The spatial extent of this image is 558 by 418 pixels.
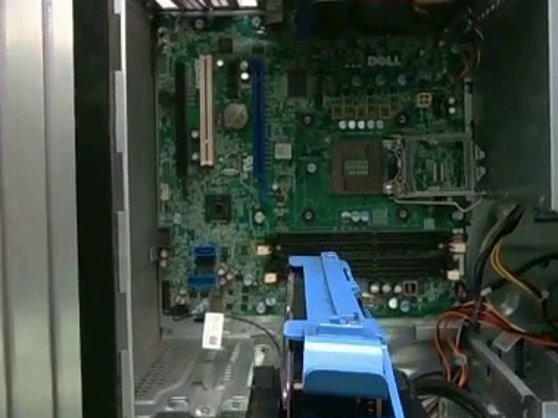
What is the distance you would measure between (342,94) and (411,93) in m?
0.054

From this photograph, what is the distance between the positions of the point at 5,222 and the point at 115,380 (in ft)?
0.790

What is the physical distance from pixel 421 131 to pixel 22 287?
35.5 centimetres

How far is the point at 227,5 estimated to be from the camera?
1.430 feet

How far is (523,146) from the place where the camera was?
1.154 feet

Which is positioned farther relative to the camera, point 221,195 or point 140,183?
point 221,195

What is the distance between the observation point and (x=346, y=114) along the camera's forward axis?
1.484 ft

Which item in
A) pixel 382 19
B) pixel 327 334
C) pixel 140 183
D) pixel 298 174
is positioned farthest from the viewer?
pixel 298 174

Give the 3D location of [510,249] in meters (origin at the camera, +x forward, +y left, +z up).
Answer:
(0.464, -0.185, -0.032)

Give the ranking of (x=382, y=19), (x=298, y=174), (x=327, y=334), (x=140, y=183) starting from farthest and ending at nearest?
(x=298, y=174) > (x=140, y=183) > (x=382, y=19) > (x=327, y=334)

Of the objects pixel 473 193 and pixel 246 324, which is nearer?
pixel 473 193

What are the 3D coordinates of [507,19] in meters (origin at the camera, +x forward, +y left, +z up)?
(0.369, -0.149, 0.124)

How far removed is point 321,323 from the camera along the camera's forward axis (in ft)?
0.505

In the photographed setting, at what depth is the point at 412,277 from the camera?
458 mm

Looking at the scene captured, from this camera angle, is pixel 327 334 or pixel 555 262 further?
pixel 555 262

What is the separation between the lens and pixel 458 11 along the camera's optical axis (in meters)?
0.366

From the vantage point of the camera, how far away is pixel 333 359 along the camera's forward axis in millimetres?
124

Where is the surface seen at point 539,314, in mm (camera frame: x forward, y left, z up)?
(465, -208, -84)

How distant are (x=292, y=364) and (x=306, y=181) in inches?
12.71

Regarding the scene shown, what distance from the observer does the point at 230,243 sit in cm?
46.5

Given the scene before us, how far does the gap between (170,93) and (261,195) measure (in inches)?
4.25

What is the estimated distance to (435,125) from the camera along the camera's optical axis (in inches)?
17.70

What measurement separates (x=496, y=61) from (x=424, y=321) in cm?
21.0
